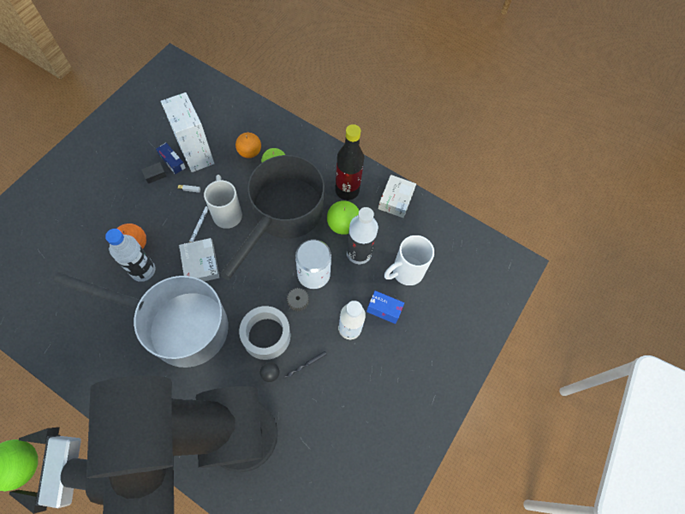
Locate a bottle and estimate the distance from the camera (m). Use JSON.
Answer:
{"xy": [361, 236], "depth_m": 1.037}

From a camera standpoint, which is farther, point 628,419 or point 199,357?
point 628,419

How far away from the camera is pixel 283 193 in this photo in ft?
4.01

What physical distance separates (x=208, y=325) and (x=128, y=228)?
0.28 metres

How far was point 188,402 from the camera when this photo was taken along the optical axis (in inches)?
29.04

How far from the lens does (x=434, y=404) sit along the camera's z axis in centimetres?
104.2

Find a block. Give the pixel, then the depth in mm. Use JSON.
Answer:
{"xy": [153, 172], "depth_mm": 1209}

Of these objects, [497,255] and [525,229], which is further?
[525,229]

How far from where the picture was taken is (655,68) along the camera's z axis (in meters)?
2.28

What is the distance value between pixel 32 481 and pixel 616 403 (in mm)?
1854

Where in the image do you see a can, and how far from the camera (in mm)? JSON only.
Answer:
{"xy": [313, 264], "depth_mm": 1037}

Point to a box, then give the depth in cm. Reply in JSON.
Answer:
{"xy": [188, 131], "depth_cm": 111.1}

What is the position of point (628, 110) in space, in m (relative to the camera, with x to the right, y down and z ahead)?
(1.234, -0.635, 2.181)

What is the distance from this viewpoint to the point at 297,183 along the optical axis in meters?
1.24

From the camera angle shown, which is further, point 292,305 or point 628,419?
point 628,419

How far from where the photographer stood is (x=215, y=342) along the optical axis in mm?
1010

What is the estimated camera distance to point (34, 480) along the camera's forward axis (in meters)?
1.51

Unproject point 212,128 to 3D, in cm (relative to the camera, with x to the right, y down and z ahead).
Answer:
(-33.2, -32.8, 129.3)

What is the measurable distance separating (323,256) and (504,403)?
0.97 meters

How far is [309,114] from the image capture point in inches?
82.51

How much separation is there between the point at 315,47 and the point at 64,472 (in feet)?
6.38
